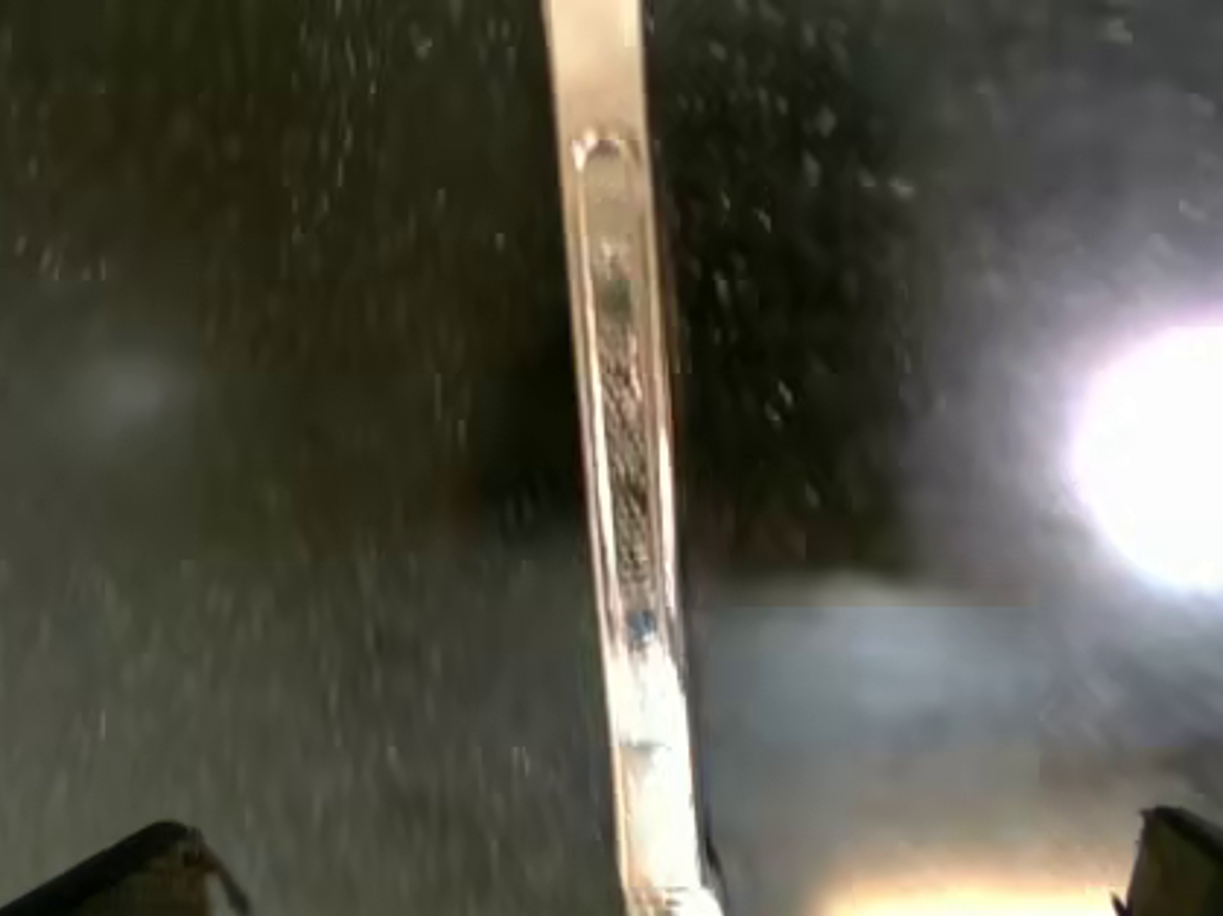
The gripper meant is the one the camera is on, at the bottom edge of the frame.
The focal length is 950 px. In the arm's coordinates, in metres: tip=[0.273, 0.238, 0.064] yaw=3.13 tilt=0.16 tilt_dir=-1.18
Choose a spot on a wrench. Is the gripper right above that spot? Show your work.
Wrench: at (620, 526)
Where the gripper would land: (693, 644)
Offset right in the picture ≈ -0.011 m
Offset up in the picture ≈ 0.019 m
Picture right, in the arm's axes = (cos(yaw), sin(yaw)) = (cos(3.13), sin(3.13)) = (-1.000, 0.012)
Picture up, in the arm's axes = (-sin(yaw), cos(yaw)) = (-0.012, -1.000)
Move = offset right * picture right + offset up * picture up = -0.011 * (-1.000, 0.012) + 0.019 * (-0.012, -1.000) = (0.011, -0.019) m
Goal = tip + move = (0.273, 0.238) + (0.011, -0.019) = (0.284, 0.219) m
Length of the move = sqrt(0.011^2 + (-0.019)^2) = 0.022 m
Lined up (within 0.02 m)? 0.022 >= 0.02, so no
